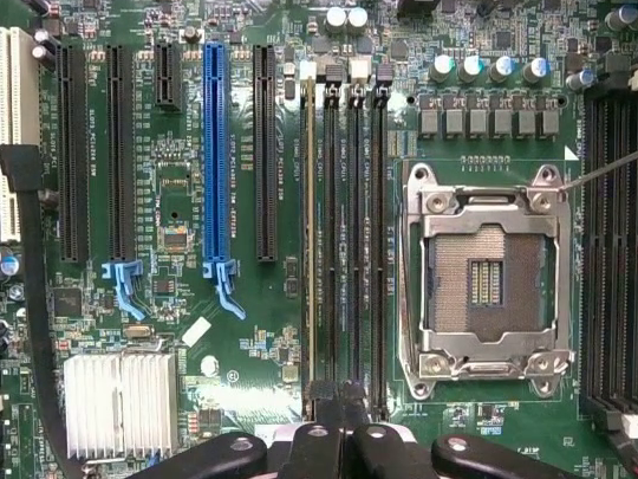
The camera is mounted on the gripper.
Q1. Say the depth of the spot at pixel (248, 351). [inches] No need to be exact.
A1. about 8 inches

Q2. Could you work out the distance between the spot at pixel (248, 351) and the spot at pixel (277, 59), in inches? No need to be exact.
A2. about 5 inches

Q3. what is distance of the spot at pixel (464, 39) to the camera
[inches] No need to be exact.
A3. about 8 inches

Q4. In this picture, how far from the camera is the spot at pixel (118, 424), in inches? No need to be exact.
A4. about 8 inches

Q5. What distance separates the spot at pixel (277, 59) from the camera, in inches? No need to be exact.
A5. about 8 inches

